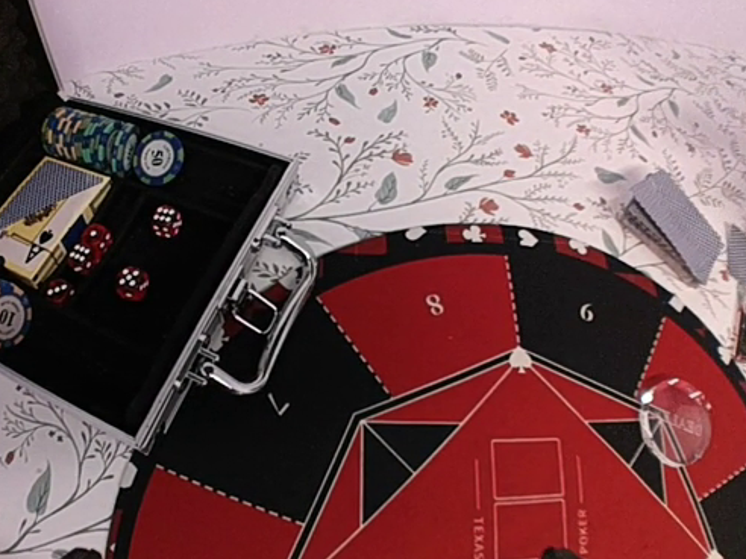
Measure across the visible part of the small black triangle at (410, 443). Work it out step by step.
True size ≈ 2.3 cm
Opposite edges: (410, 465), (411, 424)
Apparent size = sqrt((411 - 410)^2 + (465 - 424)^2) = 41 px
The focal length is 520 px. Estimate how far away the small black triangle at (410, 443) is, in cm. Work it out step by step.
Distance = focal length * true size / apparent size = 520 * 2.3 / 41 = 29.2 cm
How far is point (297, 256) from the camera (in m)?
0.328
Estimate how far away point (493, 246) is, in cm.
34.0
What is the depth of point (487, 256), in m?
0.336
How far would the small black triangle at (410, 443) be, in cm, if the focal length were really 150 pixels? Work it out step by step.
Distance = focal length * true size / apparent size = 150 * 2.3 / 41 = 8.4 cm
